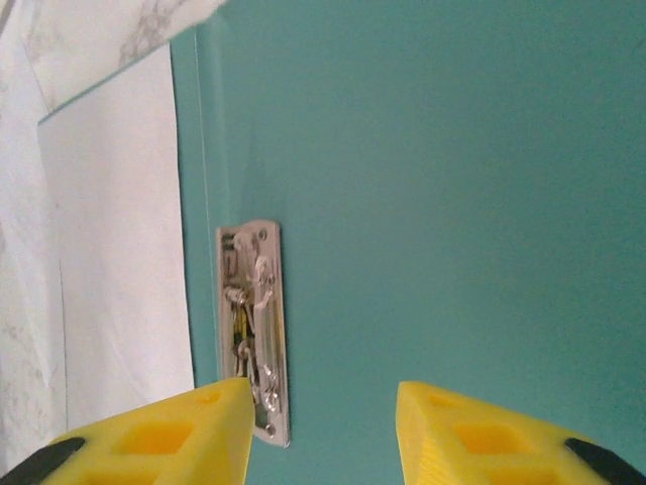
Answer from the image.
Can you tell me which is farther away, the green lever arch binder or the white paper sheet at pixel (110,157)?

the white paper sheet

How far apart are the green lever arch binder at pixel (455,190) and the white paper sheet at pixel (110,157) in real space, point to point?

25.0 centimeters

